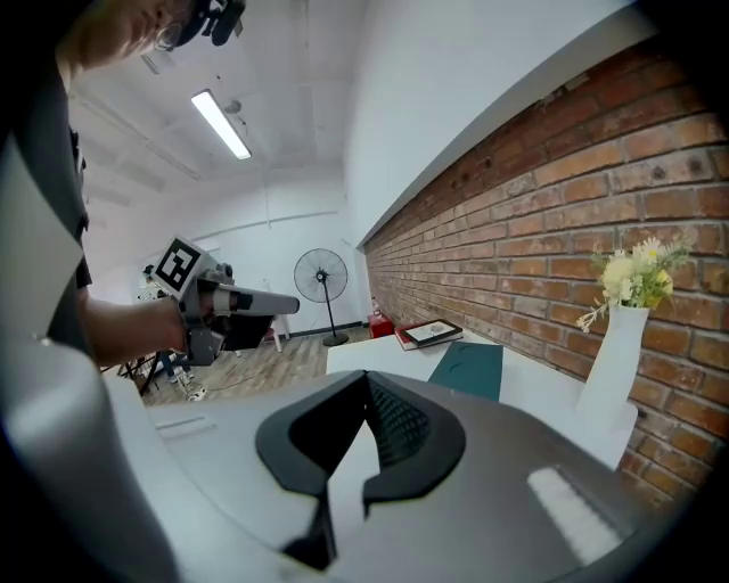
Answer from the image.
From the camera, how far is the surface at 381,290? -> Depth: 2151 mm.
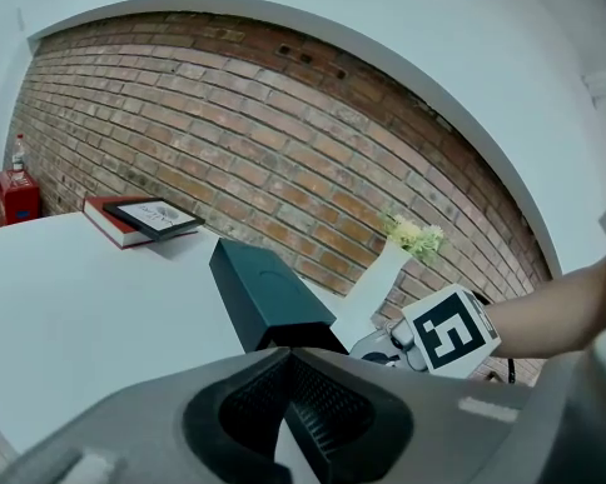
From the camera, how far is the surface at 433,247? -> Depth: 360 mm.
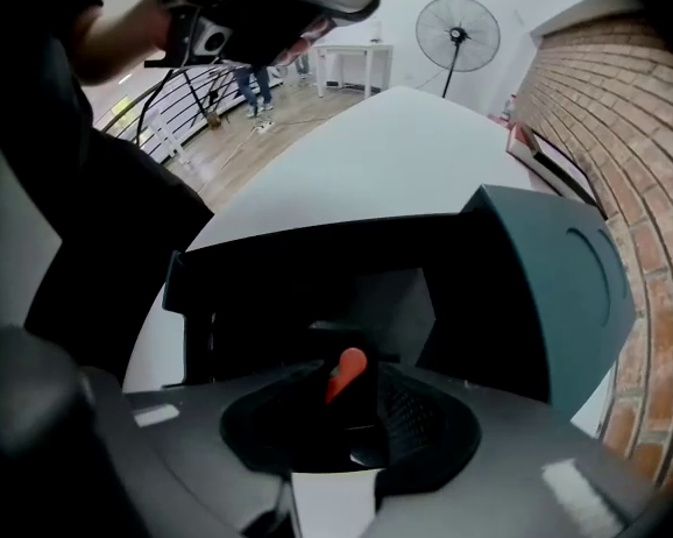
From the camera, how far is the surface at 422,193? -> Depth: 168 mm.
